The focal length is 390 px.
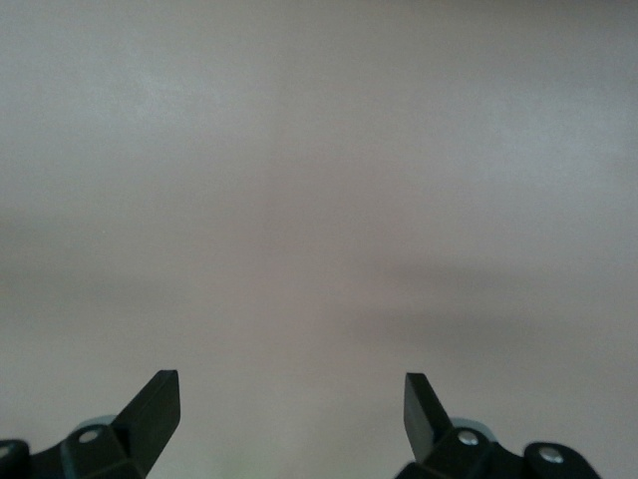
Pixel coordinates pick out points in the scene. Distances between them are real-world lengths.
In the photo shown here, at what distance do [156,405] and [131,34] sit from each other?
20.55 inches

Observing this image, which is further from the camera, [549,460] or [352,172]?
[352,172]

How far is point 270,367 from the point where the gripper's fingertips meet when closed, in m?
0.45

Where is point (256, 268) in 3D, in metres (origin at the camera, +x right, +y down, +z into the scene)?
(-0.093, 0.040, 0.557)

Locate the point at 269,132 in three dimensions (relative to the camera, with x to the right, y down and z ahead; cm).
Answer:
(-7.0, -14.7, 52.0)

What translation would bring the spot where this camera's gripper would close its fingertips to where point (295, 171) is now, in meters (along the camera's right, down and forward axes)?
(-0.025, -0.156, 0.367)

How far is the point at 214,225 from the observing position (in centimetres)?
54.3

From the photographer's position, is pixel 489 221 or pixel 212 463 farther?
pixel 212 463

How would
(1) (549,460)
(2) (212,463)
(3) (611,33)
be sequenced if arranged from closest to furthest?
(1) (549,460) < (3) (611,33) < (2) (212,463)

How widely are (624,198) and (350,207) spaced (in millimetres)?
395

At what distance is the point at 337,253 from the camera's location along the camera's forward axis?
1.821ft

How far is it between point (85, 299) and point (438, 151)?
0.55 m

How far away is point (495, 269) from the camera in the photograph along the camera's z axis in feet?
1.85

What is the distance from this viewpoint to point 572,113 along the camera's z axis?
0.52 m

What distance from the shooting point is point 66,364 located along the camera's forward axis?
22.75 inches

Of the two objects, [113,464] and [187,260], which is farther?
[187,260]

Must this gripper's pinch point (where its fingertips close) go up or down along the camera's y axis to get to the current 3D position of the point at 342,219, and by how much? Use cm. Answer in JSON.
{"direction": "up", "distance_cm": 9.1}

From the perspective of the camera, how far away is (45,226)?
0.54m

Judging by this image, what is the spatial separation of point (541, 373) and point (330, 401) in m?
0.33

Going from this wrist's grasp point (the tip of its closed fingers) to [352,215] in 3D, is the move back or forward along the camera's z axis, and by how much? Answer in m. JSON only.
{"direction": "forward", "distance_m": 0.381}

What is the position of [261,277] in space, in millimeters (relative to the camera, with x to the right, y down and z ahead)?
(-87, 53, 559)

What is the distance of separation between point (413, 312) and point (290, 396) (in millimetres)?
229

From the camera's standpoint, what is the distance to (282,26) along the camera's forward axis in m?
0.49

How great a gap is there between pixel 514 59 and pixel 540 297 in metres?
0.34

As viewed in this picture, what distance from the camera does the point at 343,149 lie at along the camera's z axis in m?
0.53

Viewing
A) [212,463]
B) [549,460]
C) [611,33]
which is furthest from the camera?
[212,463]

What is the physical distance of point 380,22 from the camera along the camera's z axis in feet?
1.63
